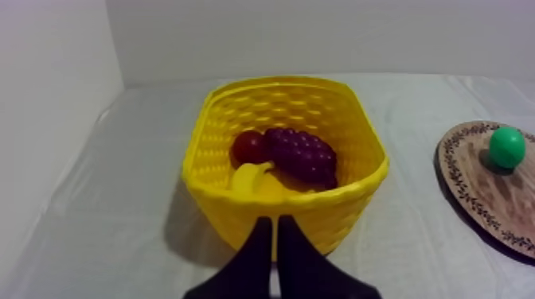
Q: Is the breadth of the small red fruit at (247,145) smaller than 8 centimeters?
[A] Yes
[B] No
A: A
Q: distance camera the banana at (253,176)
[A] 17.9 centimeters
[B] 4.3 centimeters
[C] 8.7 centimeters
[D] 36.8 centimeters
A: D
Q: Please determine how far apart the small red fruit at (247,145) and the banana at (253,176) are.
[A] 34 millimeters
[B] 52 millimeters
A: B
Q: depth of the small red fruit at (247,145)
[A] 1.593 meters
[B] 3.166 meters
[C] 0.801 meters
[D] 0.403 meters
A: D
